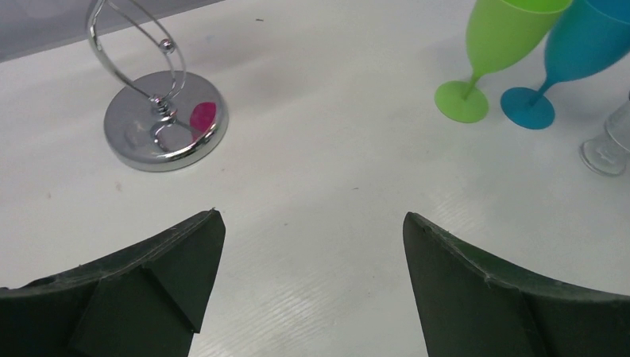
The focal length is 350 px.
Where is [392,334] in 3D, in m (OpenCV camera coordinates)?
(0.075, 0.151, 0.330)

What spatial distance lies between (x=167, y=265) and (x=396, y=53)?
49.7 cm

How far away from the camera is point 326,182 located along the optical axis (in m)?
0.408

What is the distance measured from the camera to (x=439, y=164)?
0.424 meters

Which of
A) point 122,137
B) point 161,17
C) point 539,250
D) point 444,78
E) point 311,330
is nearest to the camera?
point 311,330

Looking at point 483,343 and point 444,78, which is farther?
point 444,78

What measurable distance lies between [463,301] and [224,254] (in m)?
0.315

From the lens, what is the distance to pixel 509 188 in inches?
16.09

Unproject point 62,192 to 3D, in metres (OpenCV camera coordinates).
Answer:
(-0.287, 0.015, 0.394)

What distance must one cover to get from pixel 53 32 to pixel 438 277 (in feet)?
2.110

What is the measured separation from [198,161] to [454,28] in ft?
1.470

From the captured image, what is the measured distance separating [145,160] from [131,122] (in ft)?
0.193

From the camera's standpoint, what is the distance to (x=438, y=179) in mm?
413

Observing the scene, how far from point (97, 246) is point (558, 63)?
0.539 meters

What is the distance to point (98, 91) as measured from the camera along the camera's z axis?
46.5 centimetres

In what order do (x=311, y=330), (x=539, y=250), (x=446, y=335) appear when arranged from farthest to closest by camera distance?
1. (x=539, y=250)
2. (x=311, y=330)
3. (x=446, y=335)

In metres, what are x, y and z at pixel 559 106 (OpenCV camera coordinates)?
(0.345, -0.102, 0.474)

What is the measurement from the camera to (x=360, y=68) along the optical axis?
498 mm

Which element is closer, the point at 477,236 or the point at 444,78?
the point at 477,236

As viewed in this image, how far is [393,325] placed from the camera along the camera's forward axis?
0.334 meters

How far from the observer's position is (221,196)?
0.396 meters

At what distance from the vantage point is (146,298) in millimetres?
88

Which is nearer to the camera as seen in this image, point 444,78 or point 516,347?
point 516,347
